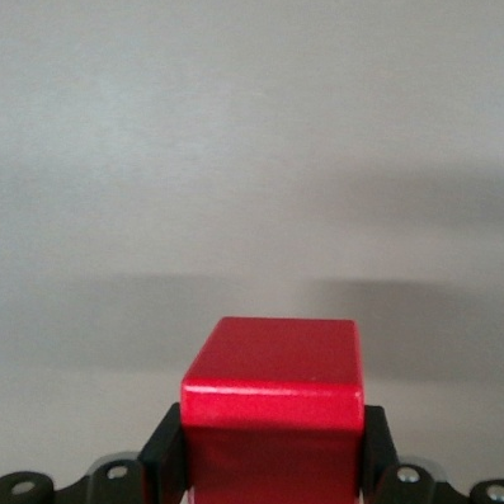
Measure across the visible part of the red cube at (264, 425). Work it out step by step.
Real size: about 5.0 cm
Opposite edges: (182, 422), (364, 429)
Apparent size = sqrt((364 - 182)^2 + (429 - 422)^2) = 182 px
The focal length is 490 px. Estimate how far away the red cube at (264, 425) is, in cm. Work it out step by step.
Distance = focal length * real size / apparent size = 490 * 5.0 / 182 = 13.5 cm
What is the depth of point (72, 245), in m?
0.281
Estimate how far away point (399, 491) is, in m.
0.109
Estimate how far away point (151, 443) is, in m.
0.132
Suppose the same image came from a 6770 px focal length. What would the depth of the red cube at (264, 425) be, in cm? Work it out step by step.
Distance = focal length * real size / apparent size = 6770 * 5.0 / 182 = 186.0 cm
